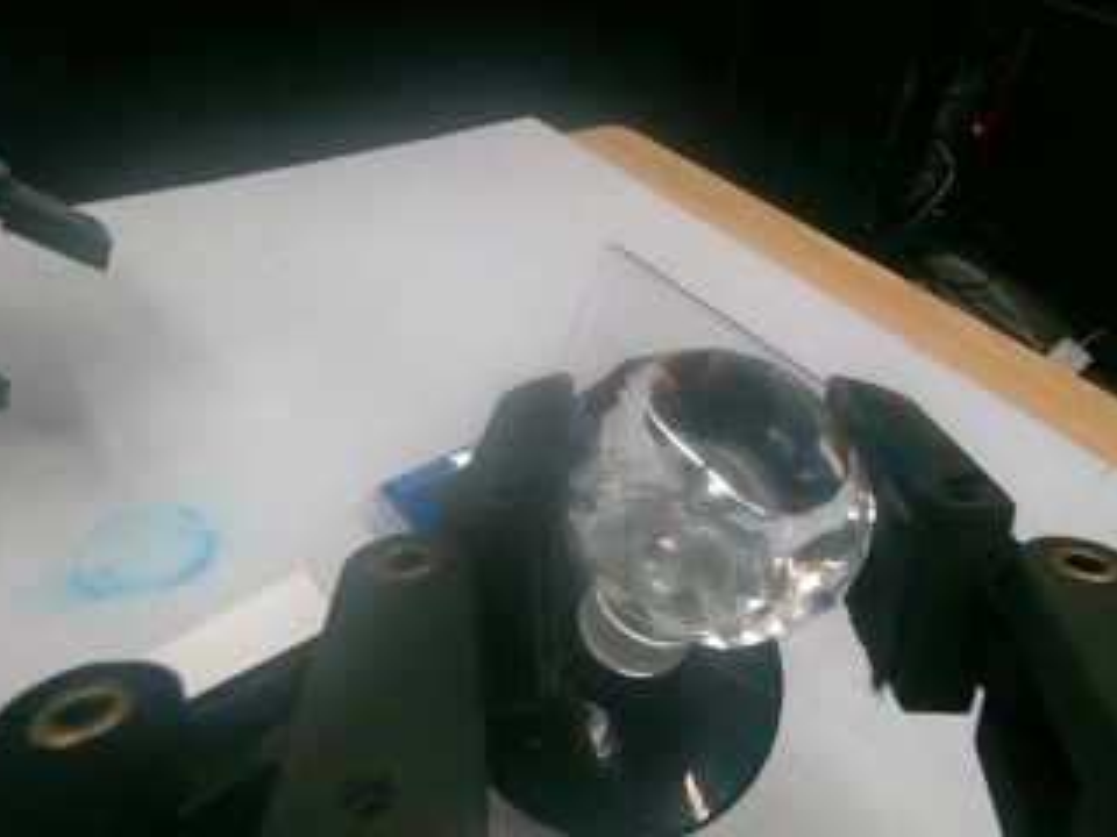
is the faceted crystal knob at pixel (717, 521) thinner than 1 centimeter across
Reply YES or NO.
NO
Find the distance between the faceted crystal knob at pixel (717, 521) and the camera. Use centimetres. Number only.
8.5
